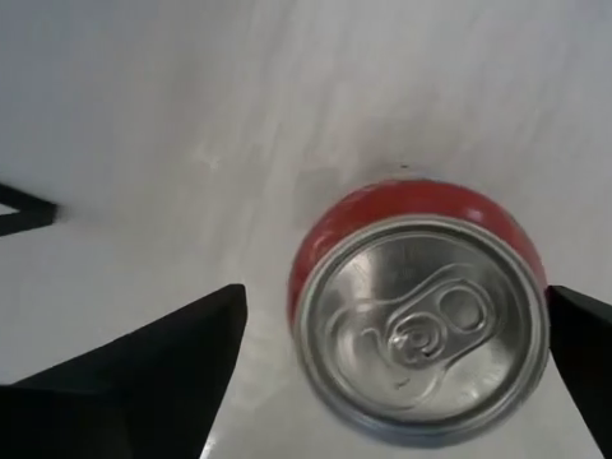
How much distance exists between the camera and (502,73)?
18.7 centimetres

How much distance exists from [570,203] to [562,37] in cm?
7.8

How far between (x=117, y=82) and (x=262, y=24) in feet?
0.262

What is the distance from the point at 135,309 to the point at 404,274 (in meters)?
0.196

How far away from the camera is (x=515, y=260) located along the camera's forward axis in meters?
0.091

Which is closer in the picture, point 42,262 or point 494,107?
point 494,107

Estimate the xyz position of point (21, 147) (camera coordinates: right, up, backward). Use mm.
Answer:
(-153, 44, -235)

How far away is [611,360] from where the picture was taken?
0.236 feet

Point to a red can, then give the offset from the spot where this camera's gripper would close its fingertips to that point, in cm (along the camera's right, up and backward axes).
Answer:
(418,334), offset (0.8, -0.5, 1.0)

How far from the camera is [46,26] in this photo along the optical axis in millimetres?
218

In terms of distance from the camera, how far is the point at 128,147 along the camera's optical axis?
225 mm

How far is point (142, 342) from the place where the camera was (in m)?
0.074

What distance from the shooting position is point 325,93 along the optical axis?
0.203 meters

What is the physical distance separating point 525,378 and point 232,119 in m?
0.175

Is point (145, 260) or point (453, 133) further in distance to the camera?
point (145, 260)

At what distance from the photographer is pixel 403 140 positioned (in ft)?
0.660

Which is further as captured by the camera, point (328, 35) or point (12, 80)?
point (12, 80)

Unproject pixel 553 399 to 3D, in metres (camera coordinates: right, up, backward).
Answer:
(0.139, -0.095, -0.217)
